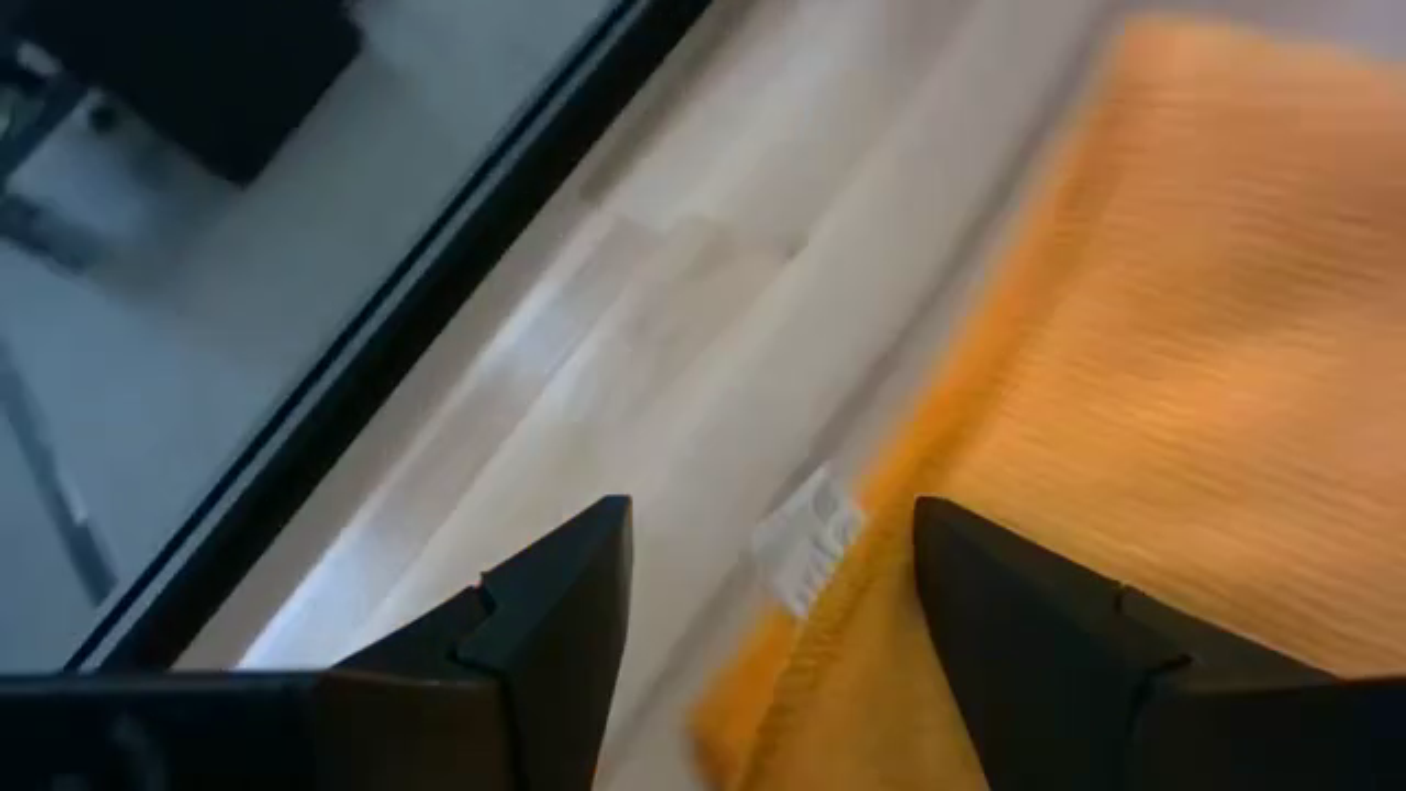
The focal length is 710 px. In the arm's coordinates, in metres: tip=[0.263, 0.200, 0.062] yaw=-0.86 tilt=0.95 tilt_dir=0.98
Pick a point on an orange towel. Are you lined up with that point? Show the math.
Orange towel: pixel (1158, 418)
Where the gripper would land if lowered vertically: (847, 619)
Gap right in the picture ≈ 0.064 m
Gap up in the picture ≈ 0.024 m
Picture right, in the arm's axes = (cos(yaw), sin(yaw)) = (cos(-0.86), sin(-0.86)) = (0.652, -0.758)
Picture up, in the arm's axes = (-sin(yaw), cos(yaw)) = (0.758, 0.652)
Move = gap right * picture right + gap up * picture up = 0.064 * (0.652, -0.758) + 0.024 * (0.758, 0.652) = (0.060, -0.033) m
Goal = tip + move = (0.263, 0.200) + (0.060, -0.033) = (0.323, 0.167) m
Distance to move = sqrt(0.060^2 + (-0.033)^2) = 0.068 m
Lined up (within 0.02 m)? 0.068 >= 0.02, so no
